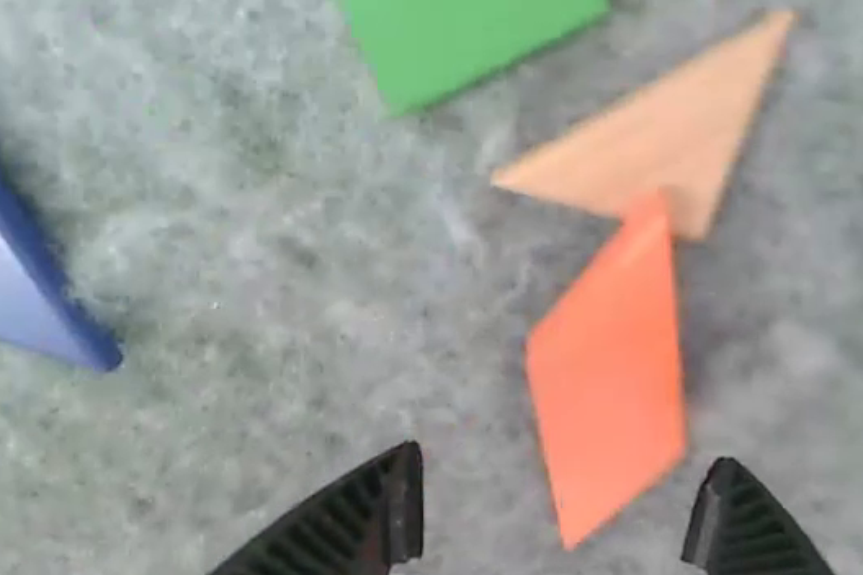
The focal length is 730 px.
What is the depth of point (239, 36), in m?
0.12
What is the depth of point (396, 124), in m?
0.13
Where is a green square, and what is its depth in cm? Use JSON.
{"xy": [465, 8], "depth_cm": 11.3}
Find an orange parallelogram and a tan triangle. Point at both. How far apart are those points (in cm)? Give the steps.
Orange parallelogram: pixel (612, 376), depth ≈ 13.8 cm
Tan triangle: pixel (661, 131), depth ≈ 12.4 cm
Difference across the image ≈ 4.2 cm
Depth difference = 13.8 - 12.4 = 1.4 cm
Distance = sqrt(difference across the image^2 + depth difference^2) = sqrt(4.2^2 + 1.4^2) = 4.4 cm
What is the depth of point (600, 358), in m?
0.14
